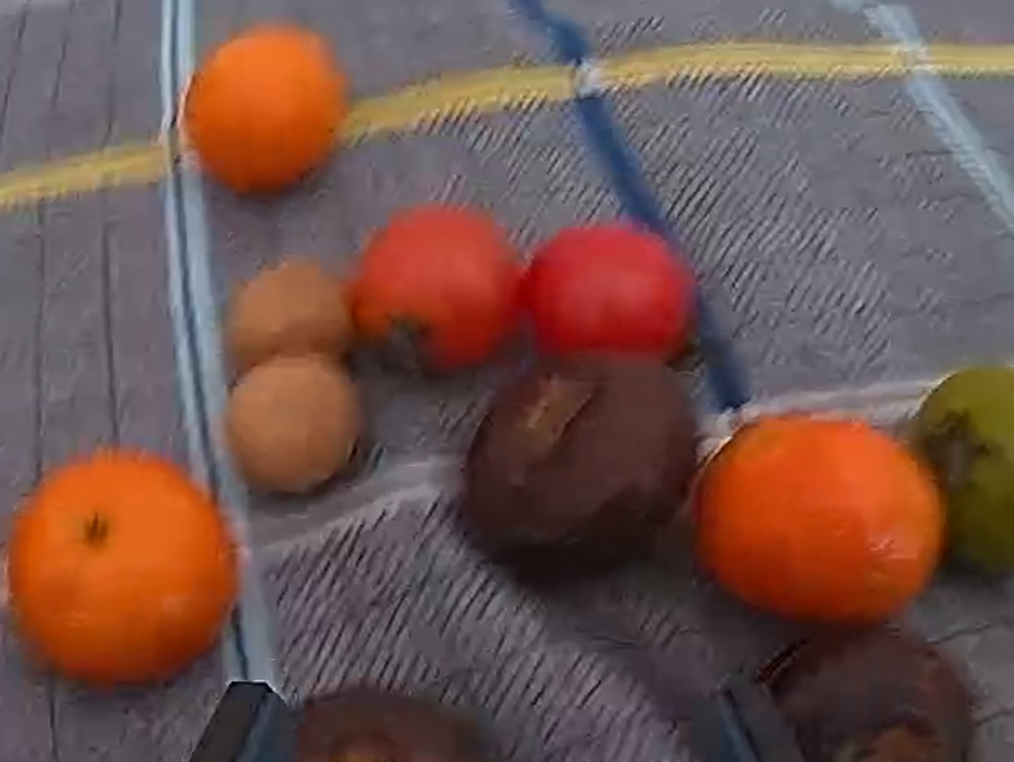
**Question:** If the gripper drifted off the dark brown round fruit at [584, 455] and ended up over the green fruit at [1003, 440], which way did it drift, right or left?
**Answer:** right

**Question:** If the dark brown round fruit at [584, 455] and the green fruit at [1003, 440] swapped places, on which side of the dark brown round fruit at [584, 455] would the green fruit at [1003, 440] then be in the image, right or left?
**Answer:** left

